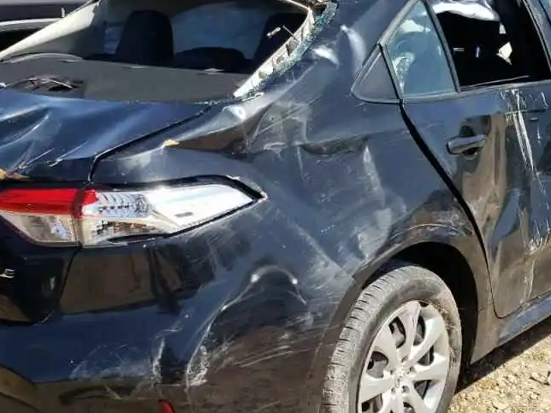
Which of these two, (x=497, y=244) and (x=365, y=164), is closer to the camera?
(x=365, y=164)

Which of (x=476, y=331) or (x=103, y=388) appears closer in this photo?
(x=103, y=388)

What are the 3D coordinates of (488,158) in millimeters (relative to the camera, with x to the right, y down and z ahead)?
(736, -165, 2892)

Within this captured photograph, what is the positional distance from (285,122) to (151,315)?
2.18ft

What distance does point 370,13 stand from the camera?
2.69 metres

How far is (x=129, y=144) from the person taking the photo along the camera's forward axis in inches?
84.3

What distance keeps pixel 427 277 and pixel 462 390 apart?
93 cm

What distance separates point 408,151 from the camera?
260 centimetres

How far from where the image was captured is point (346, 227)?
2.36 metres

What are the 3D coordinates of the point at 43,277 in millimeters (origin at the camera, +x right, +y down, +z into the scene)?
(-588, 180, 2098)

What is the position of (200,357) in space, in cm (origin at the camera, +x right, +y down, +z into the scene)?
(-19, 38, 209)

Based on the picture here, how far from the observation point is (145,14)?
3.19 meters

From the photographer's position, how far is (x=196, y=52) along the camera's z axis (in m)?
2.95

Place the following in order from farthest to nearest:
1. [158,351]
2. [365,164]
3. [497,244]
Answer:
[497,244]
[365,164]
[158,351]

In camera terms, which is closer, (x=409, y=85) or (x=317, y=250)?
(x=317, y=250)

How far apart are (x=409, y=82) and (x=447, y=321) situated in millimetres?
804

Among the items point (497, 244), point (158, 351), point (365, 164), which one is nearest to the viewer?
point (158, 351)

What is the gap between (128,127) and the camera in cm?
221

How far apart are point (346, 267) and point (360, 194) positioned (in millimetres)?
229

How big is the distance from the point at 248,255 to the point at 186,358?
31cm

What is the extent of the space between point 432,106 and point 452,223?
1.28ft

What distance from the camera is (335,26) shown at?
260cm

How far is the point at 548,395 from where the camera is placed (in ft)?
11.0
